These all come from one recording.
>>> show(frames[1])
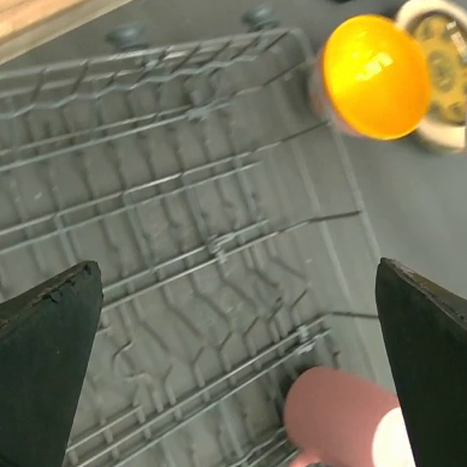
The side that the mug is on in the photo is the right.
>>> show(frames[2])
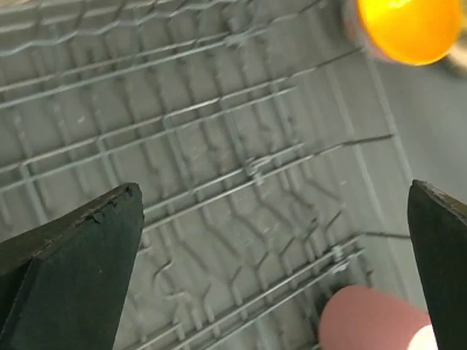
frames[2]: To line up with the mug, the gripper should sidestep right.
